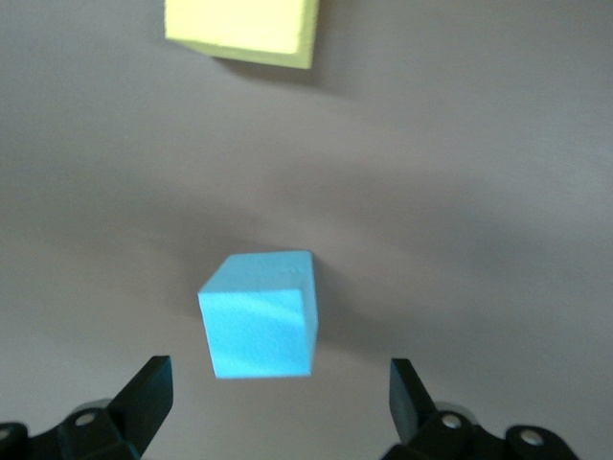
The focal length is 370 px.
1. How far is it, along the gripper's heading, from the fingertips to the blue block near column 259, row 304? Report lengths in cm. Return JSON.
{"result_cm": 4.5}
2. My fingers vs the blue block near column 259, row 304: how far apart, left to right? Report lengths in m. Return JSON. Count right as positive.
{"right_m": -0.017}
